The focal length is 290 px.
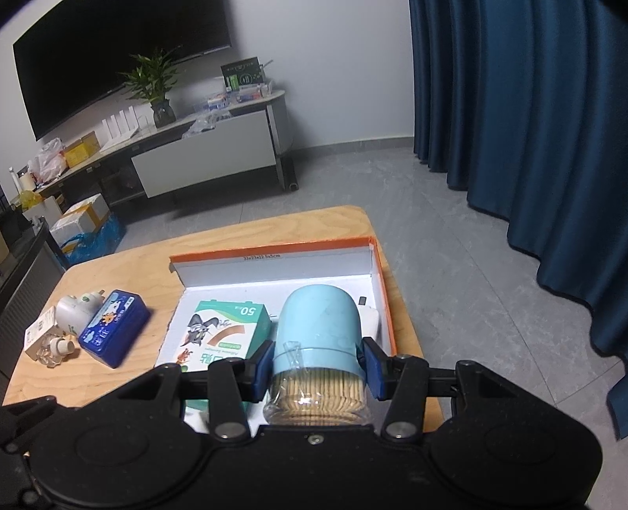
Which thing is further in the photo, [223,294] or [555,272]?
[555,272]

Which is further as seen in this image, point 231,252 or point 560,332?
point 560,332

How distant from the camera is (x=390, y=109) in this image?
4.670 ft

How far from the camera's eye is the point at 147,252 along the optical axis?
16.32 inches

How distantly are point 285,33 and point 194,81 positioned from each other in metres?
0.512

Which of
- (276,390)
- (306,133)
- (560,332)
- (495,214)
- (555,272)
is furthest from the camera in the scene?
(306,133)

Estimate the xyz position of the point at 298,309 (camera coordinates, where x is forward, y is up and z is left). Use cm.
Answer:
(12.8, -2.4, 0.7)

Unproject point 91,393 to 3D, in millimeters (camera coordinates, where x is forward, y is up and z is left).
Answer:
(223, -145, 243)

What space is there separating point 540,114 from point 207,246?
89.9cm

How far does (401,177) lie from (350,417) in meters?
1.346

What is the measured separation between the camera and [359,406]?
0.317 feet

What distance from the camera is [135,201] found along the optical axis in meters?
1.482

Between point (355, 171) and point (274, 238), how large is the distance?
3.630 ft

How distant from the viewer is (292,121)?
1.451 meters

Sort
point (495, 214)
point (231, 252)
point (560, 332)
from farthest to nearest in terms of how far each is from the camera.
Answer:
point (495, 214)
point (560, 332)
point (231, 252)

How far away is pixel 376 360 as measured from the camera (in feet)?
0.336

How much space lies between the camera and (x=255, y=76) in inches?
46.41

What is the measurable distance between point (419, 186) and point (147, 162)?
3.822 feet

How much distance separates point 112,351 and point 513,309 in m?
0.867

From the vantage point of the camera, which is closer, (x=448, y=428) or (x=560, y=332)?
(x=448, y=428)

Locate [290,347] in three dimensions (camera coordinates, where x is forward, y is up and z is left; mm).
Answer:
(112, -36, 9)

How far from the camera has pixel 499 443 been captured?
43 millimetres

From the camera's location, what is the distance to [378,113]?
1444 millimetres
